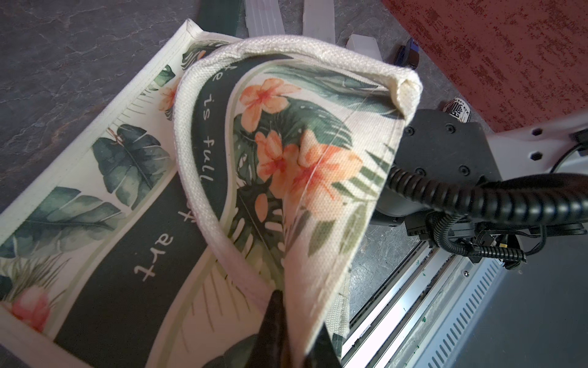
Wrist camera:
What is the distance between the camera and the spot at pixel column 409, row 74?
I'd estimate 9.7 centimetres.

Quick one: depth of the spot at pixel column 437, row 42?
About 61.4 centimetres from the camera.

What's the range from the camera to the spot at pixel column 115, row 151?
19.6 centimetres or so.

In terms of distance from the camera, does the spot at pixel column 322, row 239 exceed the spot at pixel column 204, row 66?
no

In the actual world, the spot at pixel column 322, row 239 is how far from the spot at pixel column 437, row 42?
Roughly 79.9 centimetres.

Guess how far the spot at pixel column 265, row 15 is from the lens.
Its depth is about 45.9 centimetres.

